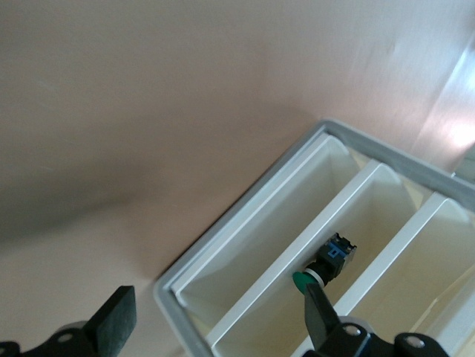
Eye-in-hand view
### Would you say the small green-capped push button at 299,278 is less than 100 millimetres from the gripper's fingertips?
No

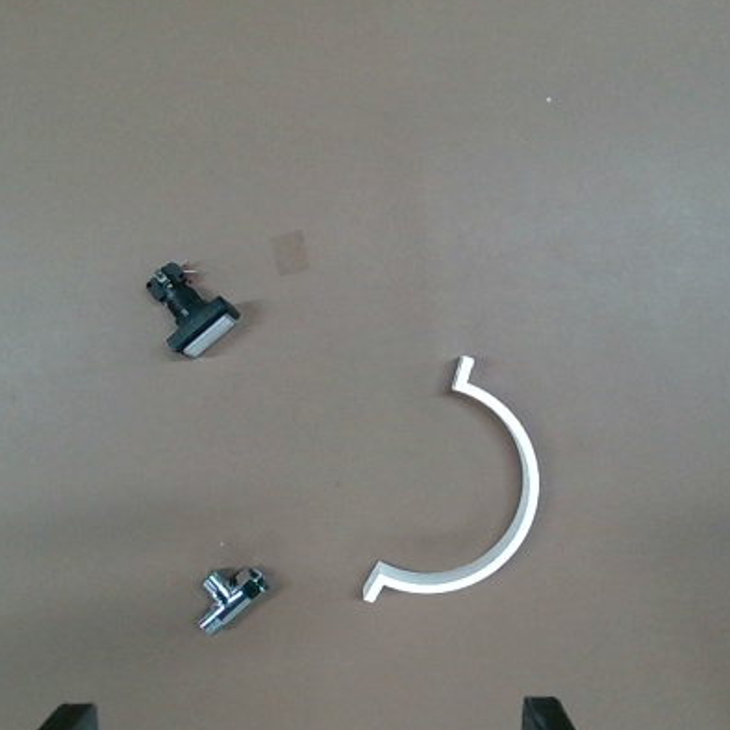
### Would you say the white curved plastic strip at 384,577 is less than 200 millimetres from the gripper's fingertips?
No

